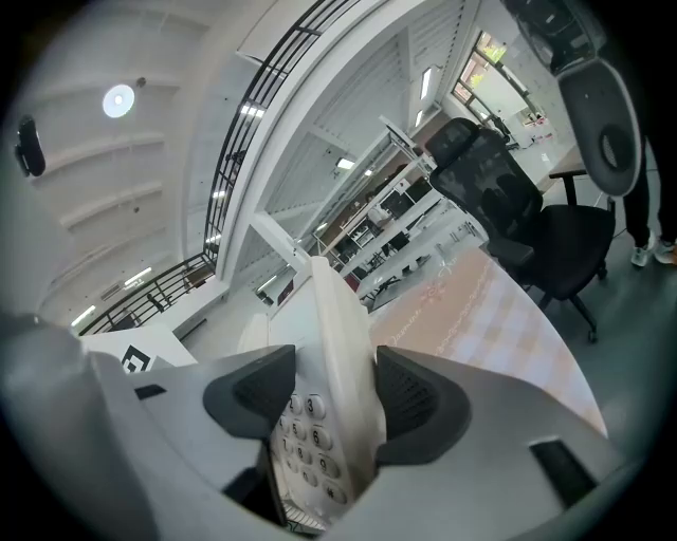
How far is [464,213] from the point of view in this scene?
1.40 metres

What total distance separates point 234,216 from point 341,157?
7.156 ft

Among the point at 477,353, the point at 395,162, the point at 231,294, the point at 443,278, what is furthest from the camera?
the point at 395,162

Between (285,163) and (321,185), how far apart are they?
219.3 centimetres

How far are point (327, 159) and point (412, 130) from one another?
3781mm

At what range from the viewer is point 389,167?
4.93 m

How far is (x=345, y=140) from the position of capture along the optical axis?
104.79 inches

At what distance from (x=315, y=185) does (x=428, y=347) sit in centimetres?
402.7

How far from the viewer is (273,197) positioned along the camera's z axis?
106.68 inches

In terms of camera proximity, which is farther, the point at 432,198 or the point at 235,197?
the point at 235,197

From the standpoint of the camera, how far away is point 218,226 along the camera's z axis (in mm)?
3001

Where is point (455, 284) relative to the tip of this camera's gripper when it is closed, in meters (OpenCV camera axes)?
(0.344, -0.008, 0.289)

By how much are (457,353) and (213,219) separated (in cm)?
412.0

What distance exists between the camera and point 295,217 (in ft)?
12.96

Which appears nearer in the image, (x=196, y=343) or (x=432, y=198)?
(x=432, y=198)

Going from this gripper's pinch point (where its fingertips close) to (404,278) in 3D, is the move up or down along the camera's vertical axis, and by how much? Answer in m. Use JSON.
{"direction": "down", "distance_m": 0.109}

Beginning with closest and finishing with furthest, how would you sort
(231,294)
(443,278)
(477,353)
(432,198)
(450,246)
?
1. (477,353)
2. (443,278)
3. (432,198)
4. (450,246)
5. (231,294)

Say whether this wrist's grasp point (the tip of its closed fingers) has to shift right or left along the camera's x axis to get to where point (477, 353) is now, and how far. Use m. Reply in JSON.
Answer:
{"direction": "right", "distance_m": 0.259}

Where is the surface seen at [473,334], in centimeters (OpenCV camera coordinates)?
(27.0, 13.0, 24.8)

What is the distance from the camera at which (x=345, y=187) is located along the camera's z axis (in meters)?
1.94

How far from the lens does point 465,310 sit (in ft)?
1.00

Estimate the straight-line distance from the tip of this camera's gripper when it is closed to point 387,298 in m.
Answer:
2.66

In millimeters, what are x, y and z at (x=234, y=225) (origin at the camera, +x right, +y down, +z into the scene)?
(-1787, -757, 2461)

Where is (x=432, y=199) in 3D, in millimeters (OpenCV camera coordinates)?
(976, -720, 1433)

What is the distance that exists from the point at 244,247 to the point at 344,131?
2883mm

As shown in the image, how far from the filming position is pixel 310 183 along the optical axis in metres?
3.33

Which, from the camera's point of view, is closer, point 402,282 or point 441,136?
point 441,136
